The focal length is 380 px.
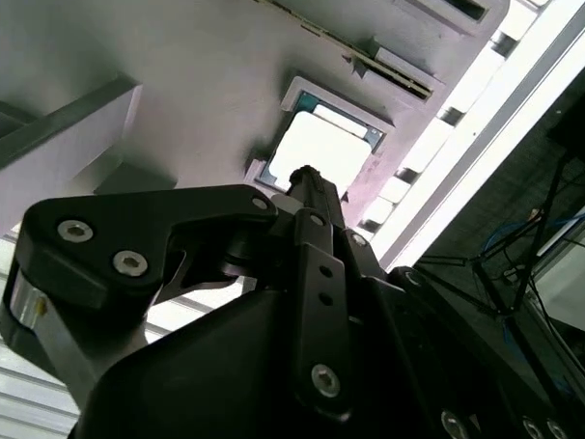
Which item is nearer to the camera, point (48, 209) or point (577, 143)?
point (48, 209)

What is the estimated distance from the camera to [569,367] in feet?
3.040

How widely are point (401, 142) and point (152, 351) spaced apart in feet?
0.579

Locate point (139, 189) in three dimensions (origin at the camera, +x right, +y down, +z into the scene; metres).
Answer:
(-0.082, -0.016, 0.204)

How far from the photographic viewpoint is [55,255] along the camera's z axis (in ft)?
0.226

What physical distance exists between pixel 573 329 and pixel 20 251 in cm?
169.7

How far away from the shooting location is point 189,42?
0.183m

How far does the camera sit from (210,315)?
0.260 ft

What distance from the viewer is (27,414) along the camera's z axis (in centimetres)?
36.6

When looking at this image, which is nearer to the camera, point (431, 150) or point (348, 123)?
point (348, 123)

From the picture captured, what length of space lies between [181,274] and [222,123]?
120mm

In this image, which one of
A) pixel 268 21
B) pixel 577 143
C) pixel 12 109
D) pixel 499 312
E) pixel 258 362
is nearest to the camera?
pixel 258 362

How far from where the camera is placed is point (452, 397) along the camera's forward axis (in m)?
0.075

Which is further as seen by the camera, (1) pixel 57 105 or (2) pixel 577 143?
(2) pixel 577 143

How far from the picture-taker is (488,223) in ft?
4.024

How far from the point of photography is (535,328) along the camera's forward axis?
0.943 meters

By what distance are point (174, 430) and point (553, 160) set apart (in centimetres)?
132.4

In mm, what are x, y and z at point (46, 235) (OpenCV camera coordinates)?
(-46, 3, 71)

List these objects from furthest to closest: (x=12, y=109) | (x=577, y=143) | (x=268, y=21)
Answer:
(x=577, y=143) > (x=12, y=109) > (x=268, y=21)

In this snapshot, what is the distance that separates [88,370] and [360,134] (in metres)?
0.160

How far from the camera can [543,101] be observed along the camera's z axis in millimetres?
200

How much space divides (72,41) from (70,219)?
0.151m

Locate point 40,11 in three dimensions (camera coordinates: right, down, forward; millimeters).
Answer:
(-120, -99, 177)
